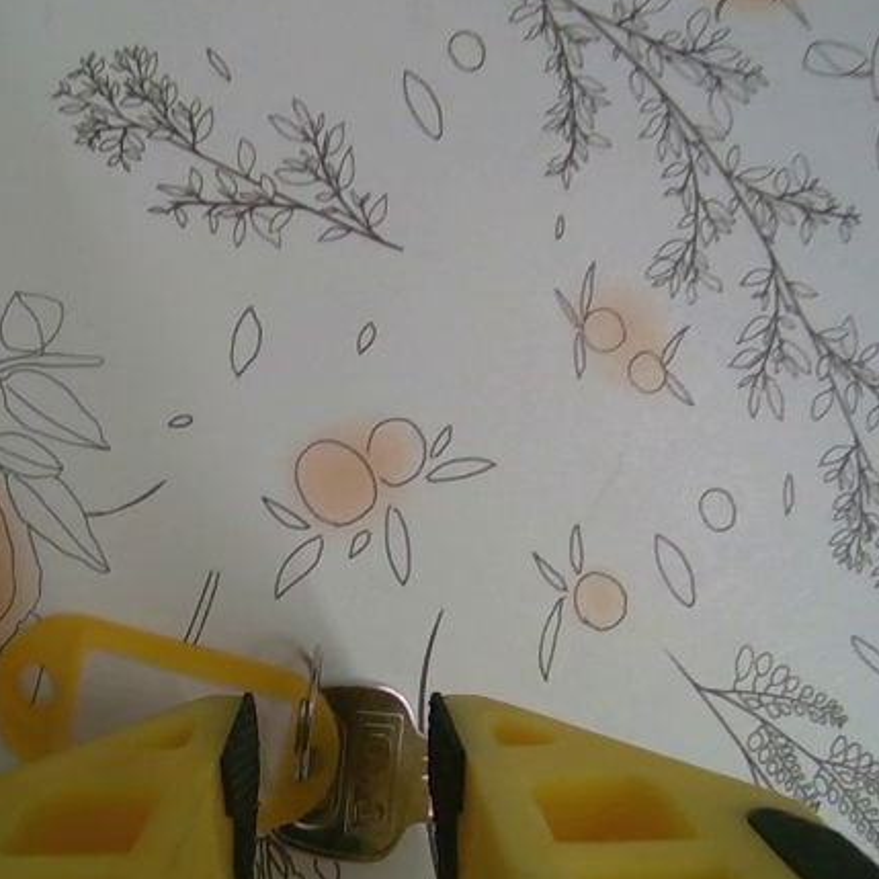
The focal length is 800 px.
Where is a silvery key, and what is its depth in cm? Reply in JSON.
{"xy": [378, 763], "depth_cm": 11.3}
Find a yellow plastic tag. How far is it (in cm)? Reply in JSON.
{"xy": [111, 660], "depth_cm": 11.3}
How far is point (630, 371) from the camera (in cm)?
12.0
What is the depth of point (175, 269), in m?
0.117
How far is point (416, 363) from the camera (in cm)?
11.8
